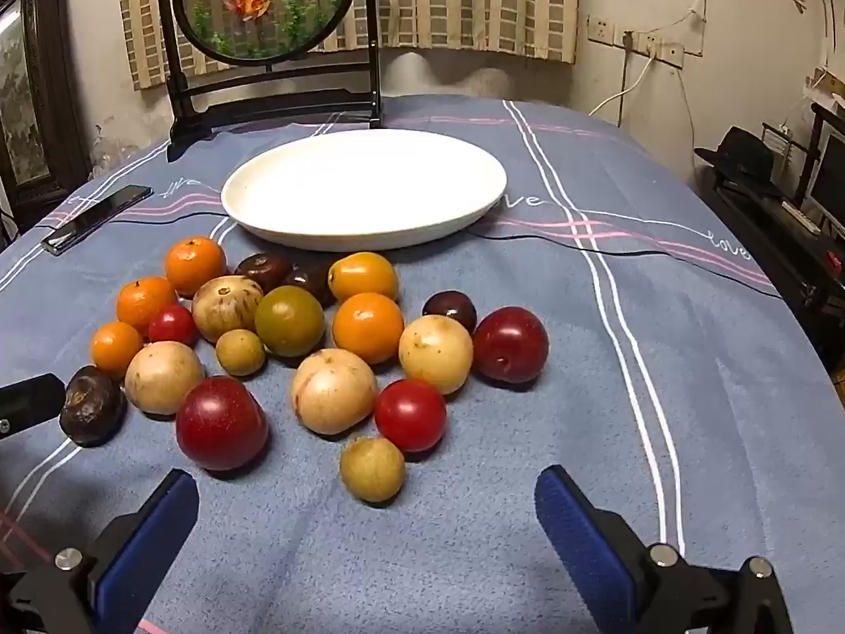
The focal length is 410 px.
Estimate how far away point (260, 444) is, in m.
0.169
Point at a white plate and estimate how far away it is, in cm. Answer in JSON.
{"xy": [386, 188], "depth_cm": 36.3}
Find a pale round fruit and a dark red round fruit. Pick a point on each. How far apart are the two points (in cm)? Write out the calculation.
Pale round fruit: pixel (434, 343), depth ≈ 18.0 cm
Dark red round fruit: pixel (412, 408), depth ≈ 16.5 cm
Gap in the image plane ≈ 2.9 cm
Depth gap = 18.0 - 16.5 = 1.5 cm
Distance = √(gap in the image plane² + depth gap²) = √(2.9² + 1.5²) = 3.3 cm
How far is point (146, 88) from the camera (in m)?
1.078
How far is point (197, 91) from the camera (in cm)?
53.9
